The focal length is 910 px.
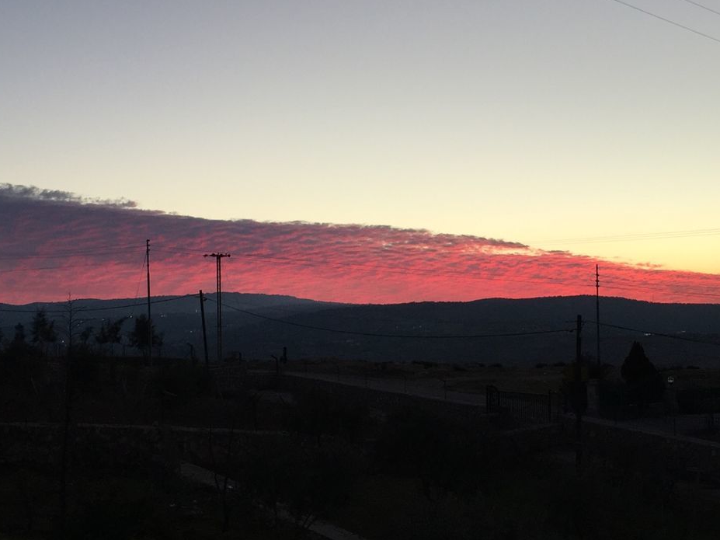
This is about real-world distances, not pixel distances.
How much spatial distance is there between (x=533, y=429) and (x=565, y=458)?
1781 mm

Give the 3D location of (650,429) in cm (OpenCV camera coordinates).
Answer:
(1095, 600, 3464)

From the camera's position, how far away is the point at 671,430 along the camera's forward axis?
3406 cm

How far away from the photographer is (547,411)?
3845cm

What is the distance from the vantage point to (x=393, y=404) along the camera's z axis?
135ft

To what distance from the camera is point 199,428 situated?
29.8 meters

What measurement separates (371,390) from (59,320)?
25.3 m

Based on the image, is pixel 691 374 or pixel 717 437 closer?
pixel 717 437

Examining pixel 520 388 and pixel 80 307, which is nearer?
pixel 80 307

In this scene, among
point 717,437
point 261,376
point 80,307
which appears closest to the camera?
point 80,307

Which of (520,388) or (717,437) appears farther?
(520,388)

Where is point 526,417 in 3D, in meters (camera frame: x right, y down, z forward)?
(6.88, 6.11, 37.93)

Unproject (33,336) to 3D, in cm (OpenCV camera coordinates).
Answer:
(-2777, 569, 7668)

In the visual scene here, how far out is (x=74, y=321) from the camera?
21079mm

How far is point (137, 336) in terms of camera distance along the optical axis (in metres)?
76.4

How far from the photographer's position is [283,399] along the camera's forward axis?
4541 centimetres

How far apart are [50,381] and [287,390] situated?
1729 centimetres

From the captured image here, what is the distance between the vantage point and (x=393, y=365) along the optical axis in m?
80.0

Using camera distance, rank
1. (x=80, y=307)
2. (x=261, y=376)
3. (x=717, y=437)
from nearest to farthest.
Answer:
(x=80, y=307) < (x=717, y=437) < (x=261, y=376)

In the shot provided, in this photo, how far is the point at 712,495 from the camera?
27794 mm

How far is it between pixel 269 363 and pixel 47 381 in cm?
3013

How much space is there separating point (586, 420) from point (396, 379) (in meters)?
26.6

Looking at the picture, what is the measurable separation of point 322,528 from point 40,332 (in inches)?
2027
